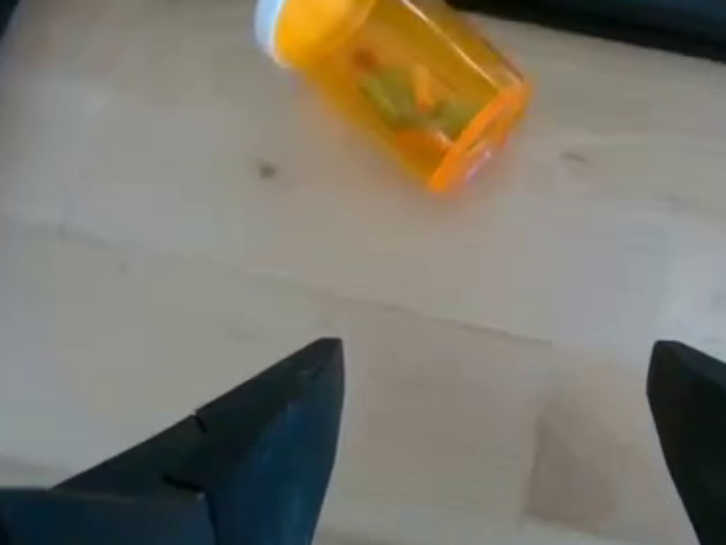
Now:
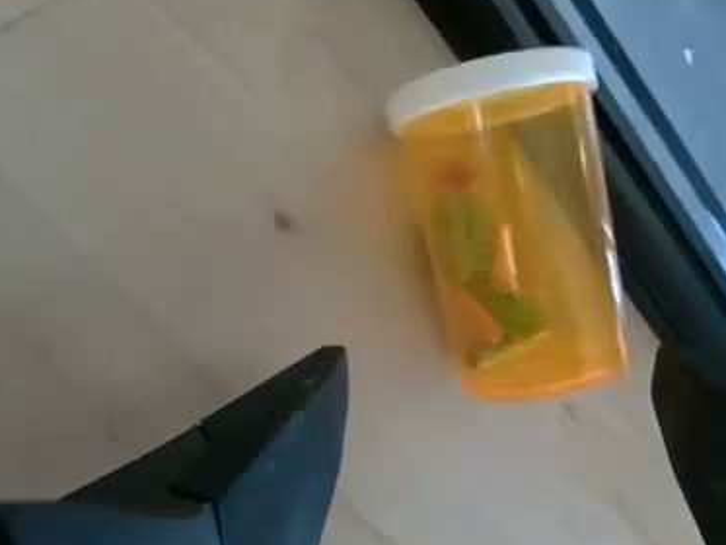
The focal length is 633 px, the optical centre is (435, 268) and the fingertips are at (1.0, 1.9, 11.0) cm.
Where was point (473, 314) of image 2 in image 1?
[420, 141]
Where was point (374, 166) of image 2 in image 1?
[309, 91]
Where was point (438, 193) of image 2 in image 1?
[353, 80]
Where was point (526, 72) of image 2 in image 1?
out of view
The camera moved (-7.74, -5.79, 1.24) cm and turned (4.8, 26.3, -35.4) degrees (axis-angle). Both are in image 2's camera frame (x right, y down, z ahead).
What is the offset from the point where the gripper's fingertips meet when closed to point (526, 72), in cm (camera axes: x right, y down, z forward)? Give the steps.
In image 1: out of view, so can't triangulate
Depth: about 12.2 cm
Right of the camera = (x - centre x) * depth / focal length = (526 - 435) * 12.2 / 633 = 1.8 cm
Down from the camera = (y - centre y) * depth / focal length = (72 - 268) * 12.2 / 633 = -3.8 cm
Offset = (right, down, depth) - fingertips = (1.8, -3.8, 12.2) - (1.0, 1.9, 11.0) = (0.8, -5.7, 1.2) cm
Would closing now pinch that exact spot? no
